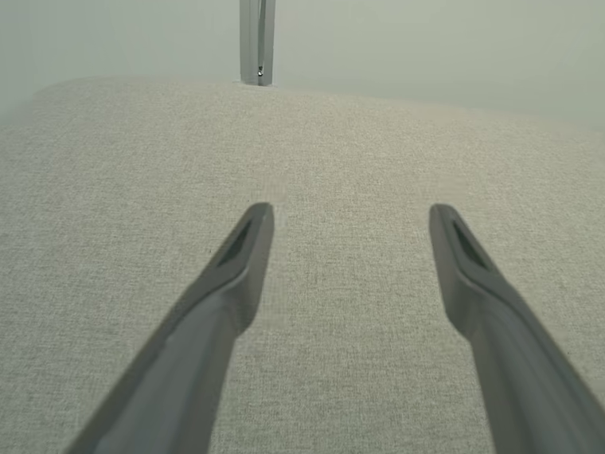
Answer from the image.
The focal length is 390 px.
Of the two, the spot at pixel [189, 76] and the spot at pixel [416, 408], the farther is the spot at pixel [189, 76].
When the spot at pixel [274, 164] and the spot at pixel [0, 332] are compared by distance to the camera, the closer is the spot at pixel [0, 332].
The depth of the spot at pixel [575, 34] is 0.675 m.
